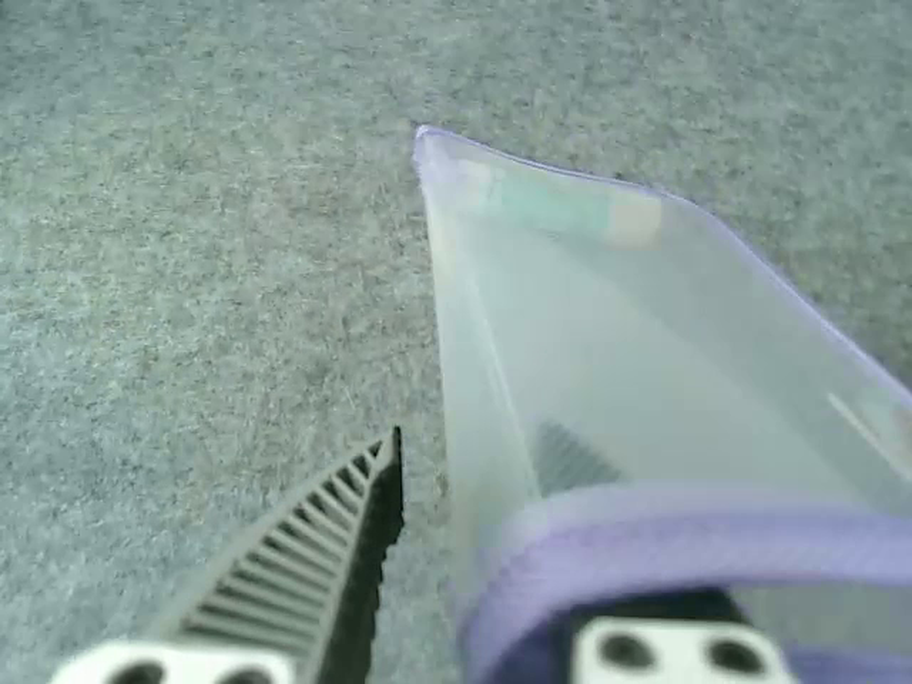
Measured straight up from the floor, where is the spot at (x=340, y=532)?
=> approx. 141mm
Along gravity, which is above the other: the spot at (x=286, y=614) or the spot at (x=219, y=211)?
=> the spot at (x=286, y=614)
